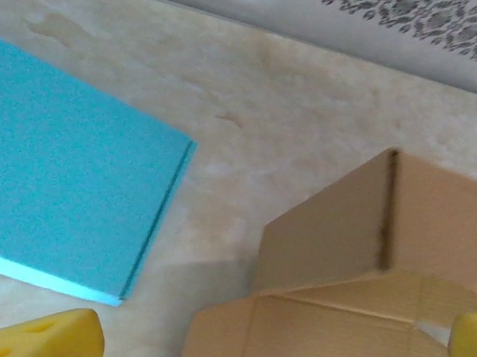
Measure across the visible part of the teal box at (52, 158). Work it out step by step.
Actual span ≈ 13.5 cm
Edges: (2, 274), (85, 84)
Apparent span = √((85 - 2)² + (274 - 84)²) = 207 px
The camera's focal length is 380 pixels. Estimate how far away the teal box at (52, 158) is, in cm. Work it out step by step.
Depth = focal length × actual span / apparent span = 380 × 13.5 / 207 = 24.8 cm
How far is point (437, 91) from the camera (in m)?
0.534
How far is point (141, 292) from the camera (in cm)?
26.9
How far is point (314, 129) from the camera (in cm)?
39.7
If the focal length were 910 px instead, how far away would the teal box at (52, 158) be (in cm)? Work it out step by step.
Depth = focal length × actual span / apparent span = 910 × 13.5 / 207 = 59.3 cm
